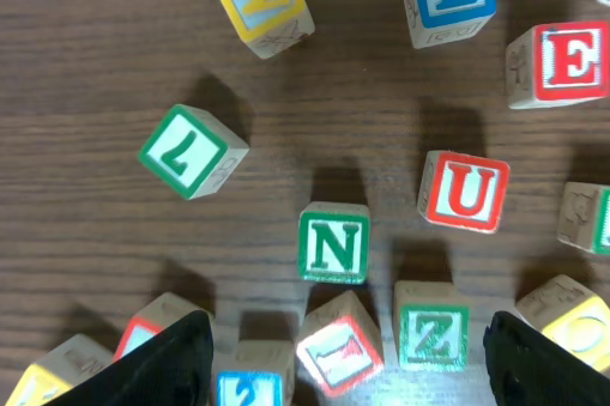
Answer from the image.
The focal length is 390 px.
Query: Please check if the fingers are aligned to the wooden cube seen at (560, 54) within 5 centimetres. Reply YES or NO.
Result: NO
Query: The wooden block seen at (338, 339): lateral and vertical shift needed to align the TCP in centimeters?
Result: left by 0.2, down by 5.8
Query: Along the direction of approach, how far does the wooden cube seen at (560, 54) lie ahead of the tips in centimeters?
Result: 9.2
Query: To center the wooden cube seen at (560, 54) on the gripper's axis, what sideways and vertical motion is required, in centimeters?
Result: right by 8.6, up by 5.6
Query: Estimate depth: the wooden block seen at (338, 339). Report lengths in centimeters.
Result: 16.9
